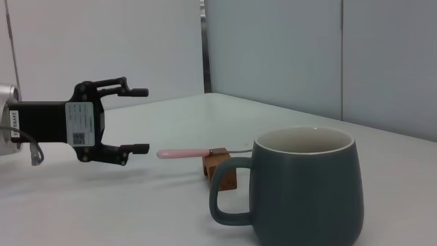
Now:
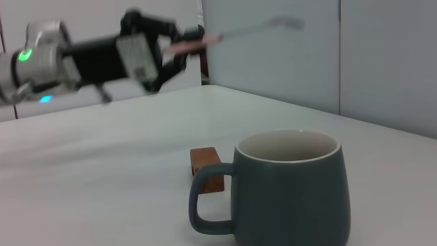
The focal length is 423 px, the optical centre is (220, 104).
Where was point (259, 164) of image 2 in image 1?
[279, 156]
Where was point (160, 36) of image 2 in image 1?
moved
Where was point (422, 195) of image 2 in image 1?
[427, 192]
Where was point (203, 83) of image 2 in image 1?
[205, 90]
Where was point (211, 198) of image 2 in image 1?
[225, 195]
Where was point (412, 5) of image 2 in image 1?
[412, 13]
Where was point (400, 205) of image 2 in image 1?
[406, 200]
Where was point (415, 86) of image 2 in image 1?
[416, 90]
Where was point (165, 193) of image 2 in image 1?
[179, 191]
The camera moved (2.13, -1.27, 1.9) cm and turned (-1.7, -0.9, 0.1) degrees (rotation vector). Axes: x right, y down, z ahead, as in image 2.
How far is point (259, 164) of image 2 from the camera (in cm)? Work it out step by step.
Match in image 1: (279, 156)
Lens distortion: small
With the camera's turn undone = (279, 156) rotated by (1.7, 0.9, -0.1) degrees = (286, 143)
Parallax in x = 286 − 259 = 27 px
Pixels from centre = 286 − 220 = 66 px
Depth = (focal length × move right − pixels from centre × move ahead) / parallax = (423 × 2.13 − 66 × 1.9) / 27 = (900.99 − 125.4) / 27 = 775.59 / 27 = 28.7 cm
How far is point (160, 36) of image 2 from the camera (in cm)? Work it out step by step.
Match in image 1: it moved, so can't triangulate
Estimated depth ≈ 45.8 cm
